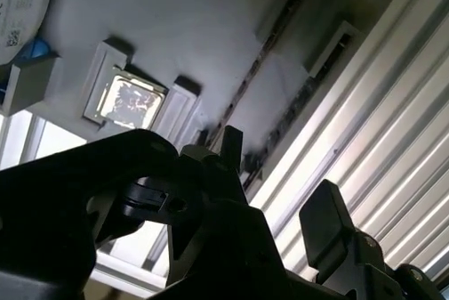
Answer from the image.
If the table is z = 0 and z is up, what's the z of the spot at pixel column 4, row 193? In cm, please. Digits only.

17.3

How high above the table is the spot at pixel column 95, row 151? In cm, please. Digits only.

14.9

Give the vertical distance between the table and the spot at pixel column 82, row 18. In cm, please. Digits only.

0.0

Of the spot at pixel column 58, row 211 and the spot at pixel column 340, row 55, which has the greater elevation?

spot at pixel column 58, row 211

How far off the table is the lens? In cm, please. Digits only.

23.3

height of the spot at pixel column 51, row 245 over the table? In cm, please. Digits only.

18.2

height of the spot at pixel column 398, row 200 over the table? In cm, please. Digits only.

0.0

